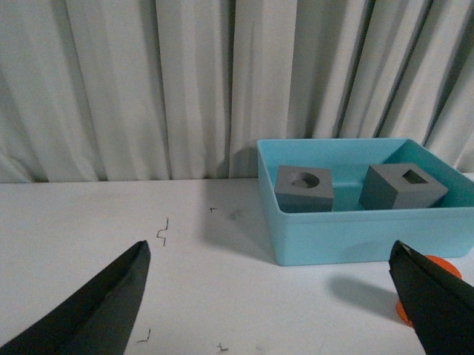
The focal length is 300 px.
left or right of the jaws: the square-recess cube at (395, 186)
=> Hmm, right.
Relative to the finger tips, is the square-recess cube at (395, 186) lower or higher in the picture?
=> The square-recess cube at (395, 186) is higher in the picture.
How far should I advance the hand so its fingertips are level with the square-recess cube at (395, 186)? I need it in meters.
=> 0.319 meters or so.
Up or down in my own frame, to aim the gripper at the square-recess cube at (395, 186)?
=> Shift down.
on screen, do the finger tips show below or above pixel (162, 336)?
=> In the picture, the finger tips are above pixel (162, 336).
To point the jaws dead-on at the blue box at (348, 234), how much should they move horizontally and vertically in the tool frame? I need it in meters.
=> Go 0.140 meters to the right and 0.187 meters down.
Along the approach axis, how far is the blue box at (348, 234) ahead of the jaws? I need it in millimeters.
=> 226 millimeters more.
